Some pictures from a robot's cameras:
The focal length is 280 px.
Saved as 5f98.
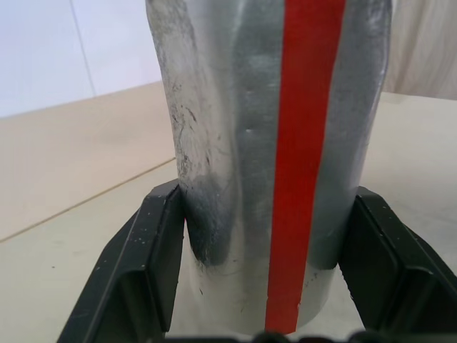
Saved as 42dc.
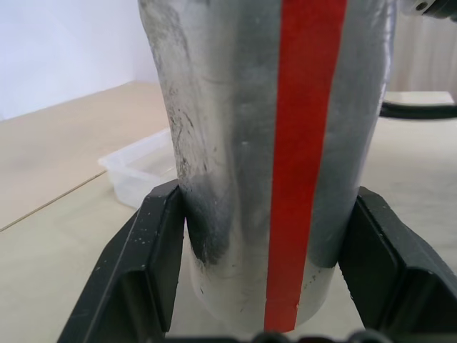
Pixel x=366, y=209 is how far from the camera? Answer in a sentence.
The camera is separated from pixel x=366, y=209 by 0.074 metres.
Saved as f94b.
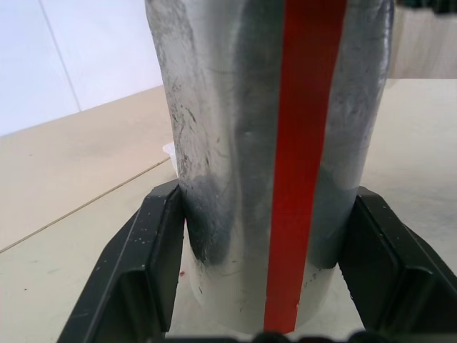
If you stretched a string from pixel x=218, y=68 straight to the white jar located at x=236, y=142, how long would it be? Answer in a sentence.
In the real scene, pixel x=218, y=68 and the white jar located at x=236, y=142 are separated by 0.016 metres, point to point.
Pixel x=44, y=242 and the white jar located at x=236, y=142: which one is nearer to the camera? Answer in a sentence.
Of pixel x=44, y=242 and the white jar located at x=236, y=142, the one in front from the camera's view is the white jar located at x=236, y=142.
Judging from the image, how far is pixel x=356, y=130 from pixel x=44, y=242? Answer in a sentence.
As the crow flies, pixel x=356, y=130 to pixel x=44, y=242 is 0.242 metres.
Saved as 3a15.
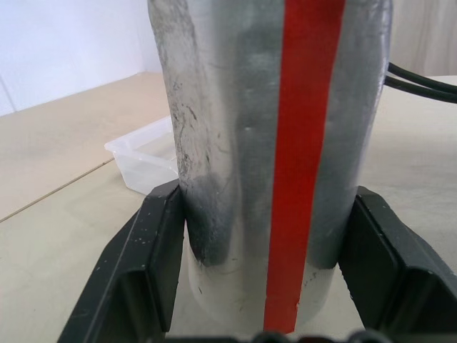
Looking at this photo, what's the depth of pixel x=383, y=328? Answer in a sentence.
The range from the camera to pixel x=383, y=328 is 0.068 metres.
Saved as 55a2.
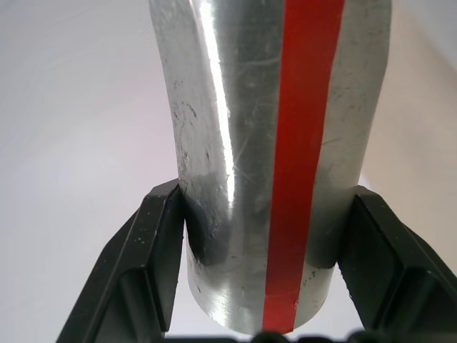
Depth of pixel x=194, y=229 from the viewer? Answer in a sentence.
The camera's distance to pixel x=194, y=229 comes out to 0.084 metres.
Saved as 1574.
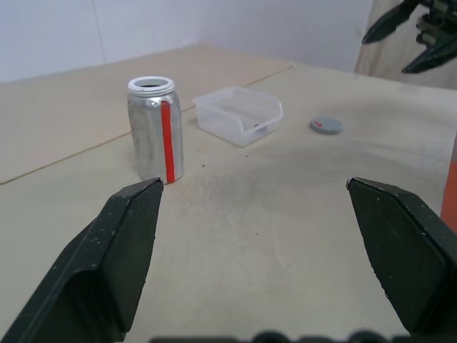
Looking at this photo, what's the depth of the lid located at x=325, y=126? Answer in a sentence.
The lid located at x=325, y=126 is at a depth of 0.405 metres.
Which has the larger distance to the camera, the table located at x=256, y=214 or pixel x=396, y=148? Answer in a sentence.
Of the two, the table located at x=256, y=214 and pixel x=396, y=148, the farther is pixel x=396, y=148.
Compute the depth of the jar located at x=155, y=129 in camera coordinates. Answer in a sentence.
By my estimate, the jar located at x=155, y=129 is 0.268 metres from the camera.
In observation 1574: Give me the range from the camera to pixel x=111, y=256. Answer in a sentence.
The camera's distance to pixel x=111, y=256 comes out to 0.061 metres.
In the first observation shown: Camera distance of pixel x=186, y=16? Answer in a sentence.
Pixel x=186, y=16 sits 0.057 metres from the camera.
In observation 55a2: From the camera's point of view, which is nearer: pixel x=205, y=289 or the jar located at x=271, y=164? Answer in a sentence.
Between pixel x=205, y=289 and the jar located at x=271, y=164, the lens is nearest to the jar located at x=271, y=164.
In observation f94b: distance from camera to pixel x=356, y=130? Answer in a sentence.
The range from the camera to pixel x=356, y=130 is 0.061 metres.
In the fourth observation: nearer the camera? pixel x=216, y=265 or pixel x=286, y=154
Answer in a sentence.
Depth-wise, of pixel x=216, y=265 and pixel x=286, y=154, the nearer is pixel x=286, y=154.
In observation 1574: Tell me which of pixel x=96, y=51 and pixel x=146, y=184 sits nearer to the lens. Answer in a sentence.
Comparing pixel x=96, y=51 with pixel x=146, y=184, the nearer to the camera is pixel x=146, y=184.
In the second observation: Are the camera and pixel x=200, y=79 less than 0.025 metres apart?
no
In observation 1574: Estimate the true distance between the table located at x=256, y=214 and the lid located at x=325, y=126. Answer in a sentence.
The distance separating the table located at x=256, y=214 and the lid located at x=325, y=126 is roughly 0.213 metres.
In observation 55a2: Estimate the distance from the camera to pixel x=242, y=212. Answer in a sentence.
By my estimate, pixel x=242, y=212 is 0.068 metres from the camera.
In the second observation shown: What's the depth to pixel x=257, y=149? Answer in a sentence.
The picture puts pixel x=257, y=149 at a depth of 0.060 metres.
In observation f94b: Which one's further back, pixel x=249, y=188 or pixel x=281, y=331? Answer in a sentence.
Of pixel x=249, y=188 and pixel x=281, y=331, the one sitting further away is pixel x=281, y=331.
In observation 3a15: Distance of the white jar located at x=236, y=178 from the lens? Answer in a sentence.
By my estimate, the white jar located at x=236, y=178 is 0.065 metres from the camera.
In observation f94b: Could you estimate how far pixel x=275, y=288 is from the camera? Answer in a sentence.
In camera coordinates, pixel x=275, y=288 has a depth of 0.077 metres.
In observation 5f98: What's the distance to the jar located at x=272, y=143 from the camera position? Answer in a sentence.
From where the picture was taken, the jar located at x=272, y=143 is about 0.059 metres away.
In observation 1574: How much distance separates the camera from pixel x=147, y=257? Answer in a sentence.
From the lens, pixel x=147, y=257 is about 0.084 metres away.
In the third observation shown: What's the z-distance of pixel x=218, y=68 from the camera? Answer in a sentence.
Pixel x=218, y=68 appears at a camera distance of 0.057 metres.
